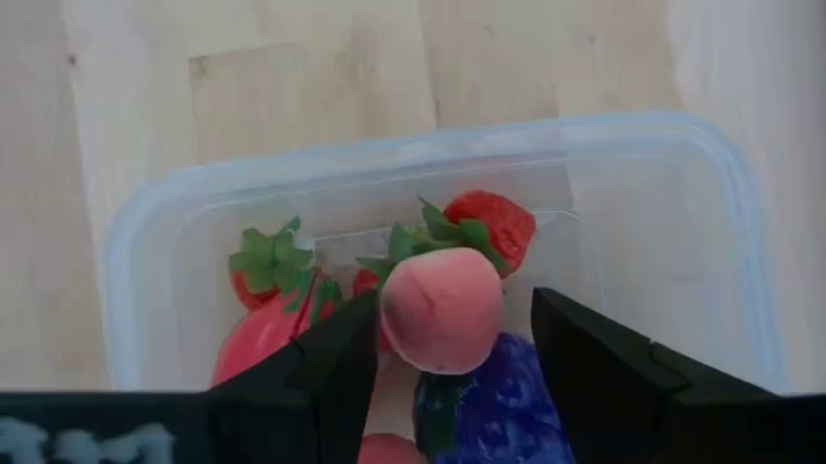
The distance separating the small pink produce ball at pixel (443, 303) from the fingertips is 5 mm.
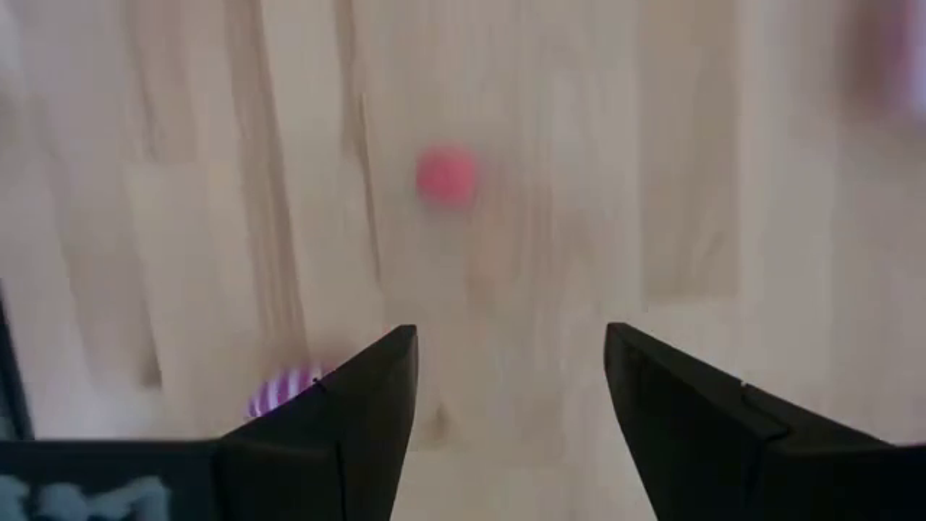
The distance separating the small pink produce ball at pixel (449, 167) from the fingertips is 152 mm.
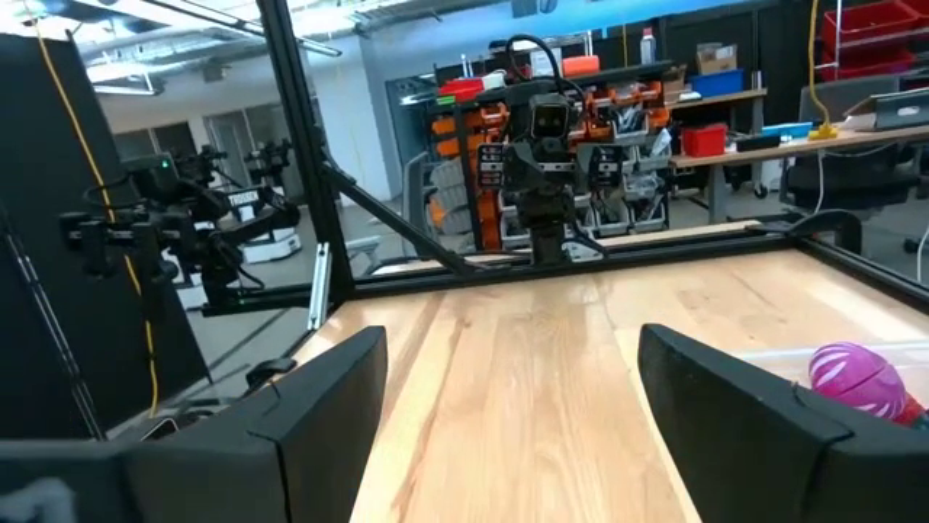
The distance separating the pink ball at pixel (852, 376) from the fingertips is 319 mm.
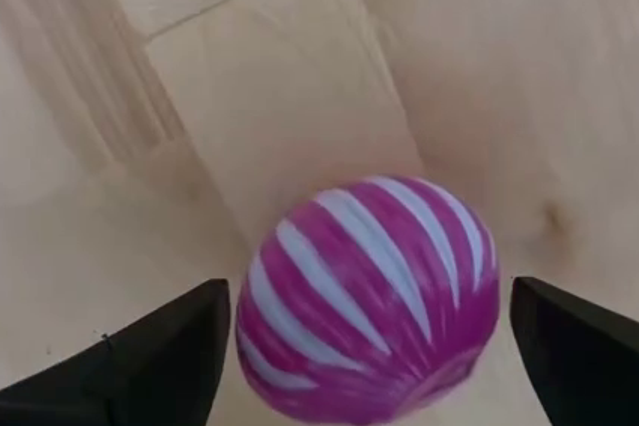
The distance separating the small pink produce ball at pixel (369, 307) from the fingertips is 25 mm.
